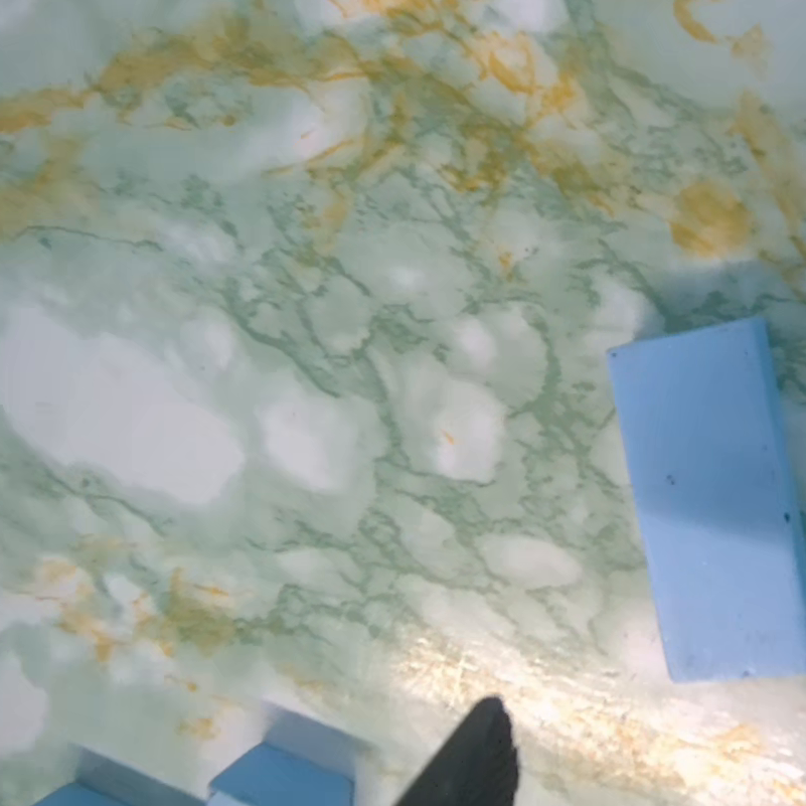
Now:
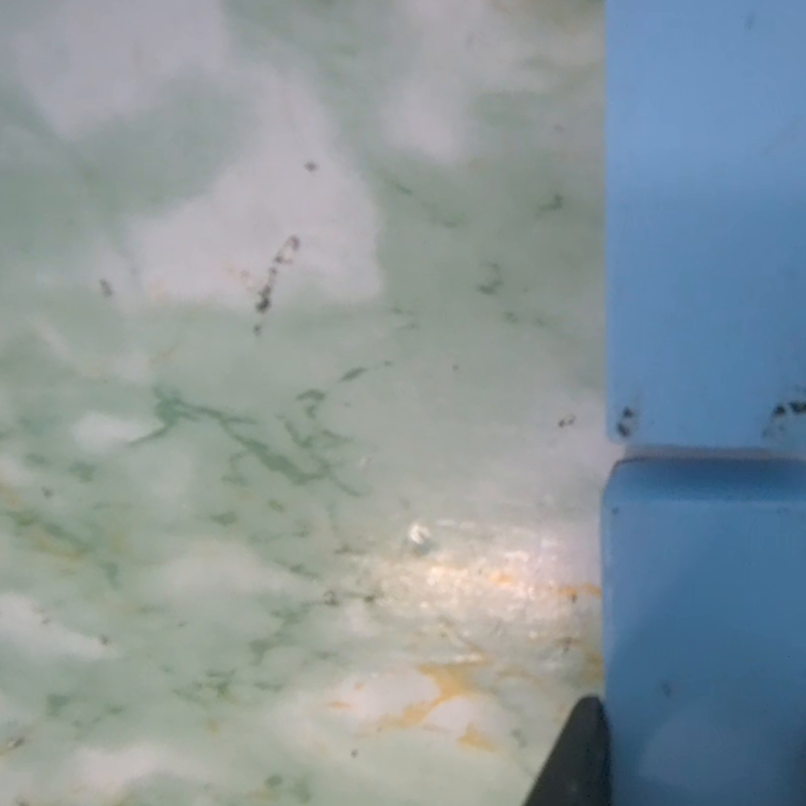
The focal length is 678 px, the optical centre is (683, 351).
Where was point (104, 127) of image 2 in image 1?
out of view
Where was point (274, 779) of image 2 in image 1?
out of view
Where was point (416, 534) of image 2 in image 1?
out of view
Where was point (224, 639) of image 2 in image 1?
out of view
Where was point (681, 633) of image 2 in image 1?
out of view
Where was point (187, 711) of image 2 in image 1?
out of view
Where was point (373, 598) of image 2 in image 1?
out of view
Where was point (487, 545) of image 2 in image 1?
out of view
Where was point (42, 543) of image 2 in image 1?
out of view
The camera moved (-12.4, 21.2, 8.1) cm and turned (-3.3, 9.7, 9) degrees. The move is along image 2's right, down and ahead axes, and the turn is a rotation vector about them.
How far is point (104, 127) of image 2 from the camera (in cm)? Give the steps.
Same point in image 1: out of view, so can't triangulate
Estimated depth ≈ 9.6 cm
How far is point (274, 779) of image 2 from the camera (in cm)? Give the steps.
Same point in image 1: out of view, so can't triangulate
Estimated depth ≈ 11.3 cm
